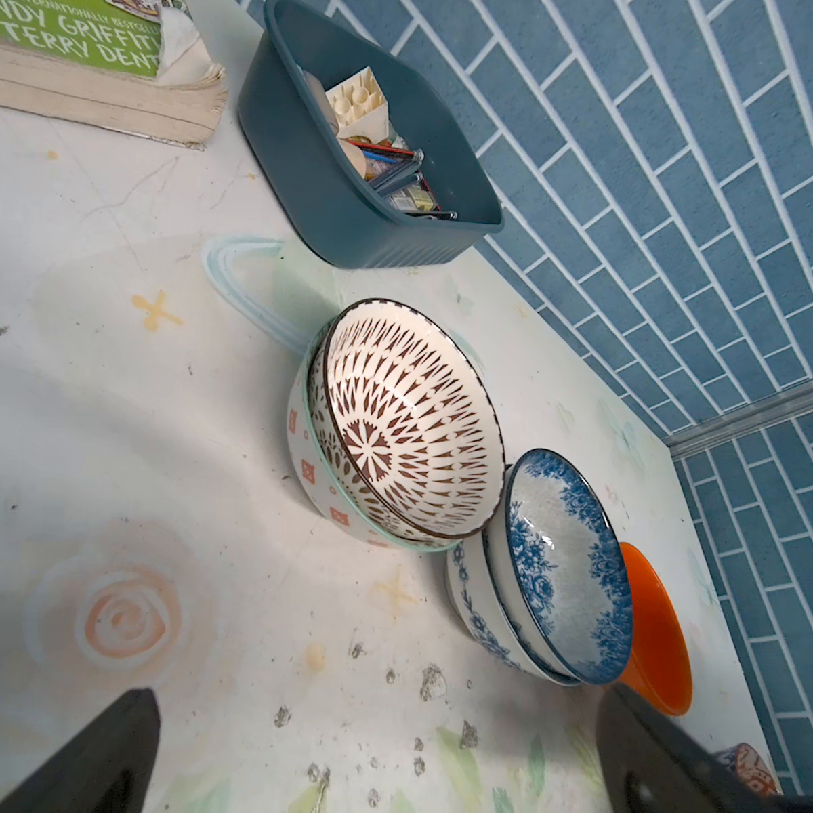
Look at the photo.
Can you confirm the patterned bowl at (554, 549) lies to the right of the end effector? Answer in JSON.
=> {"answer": true}
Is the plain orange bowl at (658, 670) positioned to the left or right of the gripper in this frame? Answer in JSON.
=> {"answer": "right"}
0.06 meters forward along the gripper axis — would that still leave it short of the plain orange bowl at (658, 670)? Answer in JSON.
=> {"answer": true}
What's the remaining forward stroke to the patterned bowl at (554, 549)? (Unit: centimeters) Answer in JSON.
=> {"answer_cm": 18.0}
